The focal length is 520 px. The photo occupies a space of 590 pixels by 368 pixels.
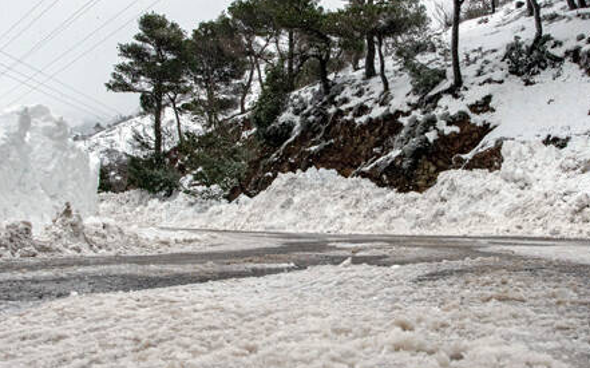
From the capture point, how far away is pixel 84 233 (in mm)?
8793

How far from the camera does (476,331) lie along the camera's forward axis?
2.13 metres

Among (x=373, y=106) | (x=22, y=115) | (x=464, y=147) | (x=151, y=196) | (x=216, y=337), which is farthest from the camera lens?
(x=151, y=196)

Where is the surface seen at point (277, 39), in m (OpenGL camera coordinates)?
(-1.01, 9.10, -32.58)

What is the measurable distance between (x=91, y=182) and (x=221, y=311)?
40.9 ft

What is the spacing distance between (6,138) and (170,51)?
24.6m

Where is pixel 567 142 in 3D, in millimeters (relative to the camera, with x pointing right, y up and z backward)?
(8024, 1221, -14513)

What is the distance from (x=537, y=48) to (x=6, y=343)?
20714 mm

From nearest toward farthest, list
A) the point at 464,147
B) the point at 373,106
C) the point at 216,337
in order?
the point at 216,337
the point at 464,147
the point at 373,106

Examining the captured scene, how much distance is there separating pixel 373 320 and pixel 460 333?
46 centimetres

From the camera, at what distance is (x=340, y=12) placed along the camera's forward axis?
22895mm

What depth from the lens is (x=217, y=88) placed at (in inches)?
1523

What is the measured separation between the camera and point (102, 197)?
3253cm

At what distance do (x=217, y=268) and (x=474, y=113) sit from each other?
1514 cm

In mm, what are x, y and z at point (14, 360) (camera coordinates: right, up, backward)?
(-1050, -664, -2066)

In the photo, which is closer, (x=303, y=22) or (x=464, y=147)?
(x=464, y=147)

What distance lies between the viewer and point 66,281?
470cm

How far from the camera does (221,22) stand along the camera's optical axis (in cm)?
3475

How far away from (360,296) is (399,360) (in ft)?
4.85

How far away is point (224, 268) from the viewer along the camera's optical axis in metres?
5.76

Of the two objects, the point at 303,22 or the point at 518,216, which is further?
the point at 303,22

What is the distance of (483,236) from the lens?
11.8m

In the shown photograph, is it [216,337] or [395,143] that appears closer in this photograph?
[216,337]
